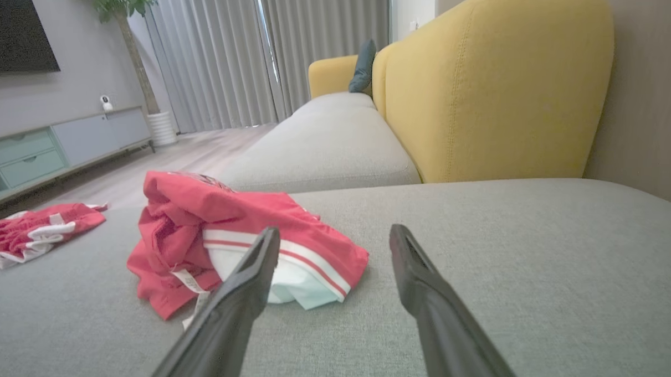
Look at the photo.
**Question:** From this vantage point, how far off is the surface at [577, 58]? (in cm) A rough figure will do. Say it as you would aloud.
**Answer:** Forty-eight centimetres

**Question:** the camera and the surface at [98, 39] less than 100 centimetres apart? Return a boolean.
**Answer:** False

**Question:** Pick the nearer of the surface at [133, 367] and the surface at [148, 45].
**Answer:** The surface at [133, 367]

